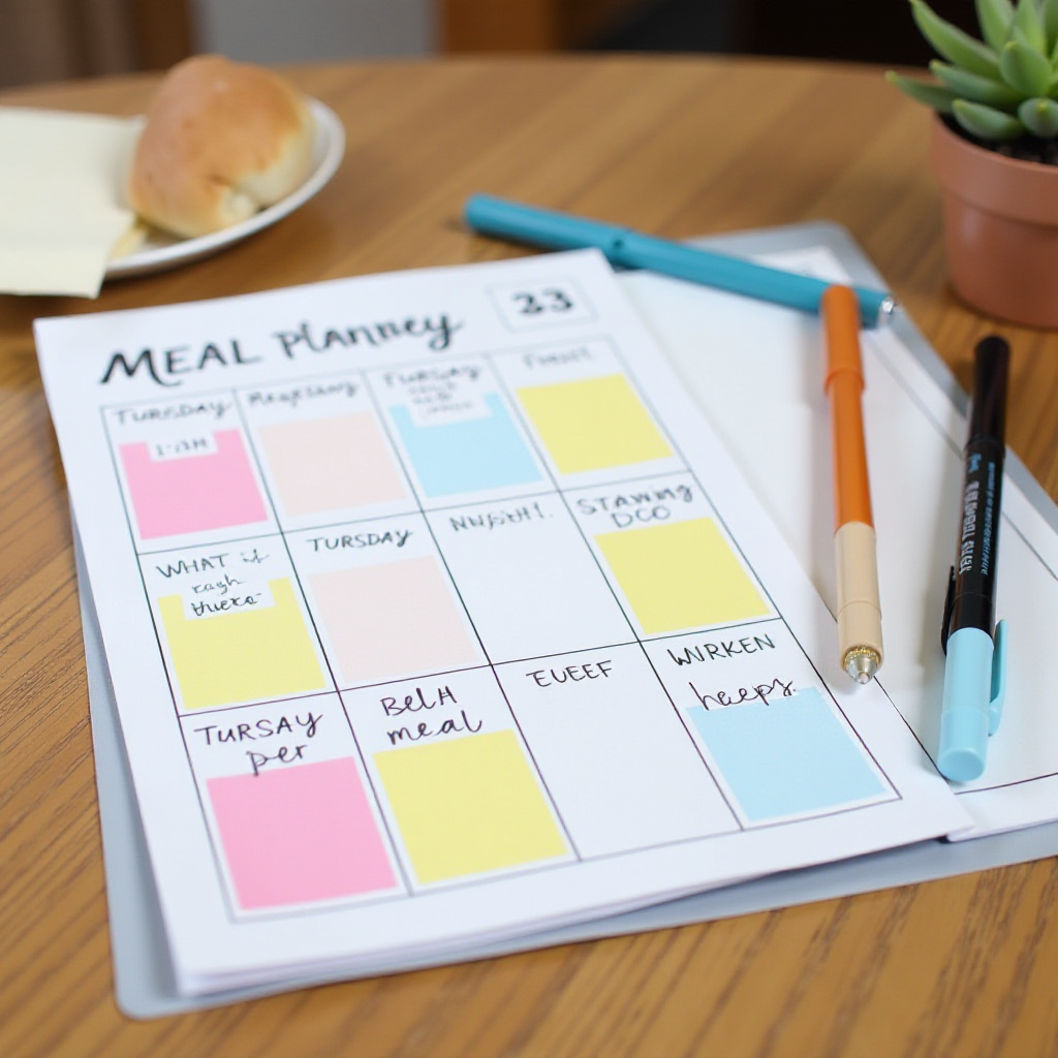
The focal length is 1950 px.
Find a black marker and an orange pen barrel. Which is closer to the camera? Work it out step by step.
Black marker: at (975, 582), depth ≈ 54.1 cm
Orange pen barrel: at (846, 407), depth ≈ 60.9 cm
Comparison: 54.1 < 60.9
Closer: black marker
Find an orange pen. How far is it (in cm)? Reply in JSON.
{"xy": [851, 490], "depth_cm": 57.4}
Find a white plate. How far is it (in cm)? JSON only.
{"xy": [216, 241], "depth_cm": 69.2}
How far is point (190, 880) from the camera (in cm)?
47.9
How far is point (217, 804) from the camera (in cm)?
49.5
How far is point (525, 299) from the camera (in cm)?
67.6
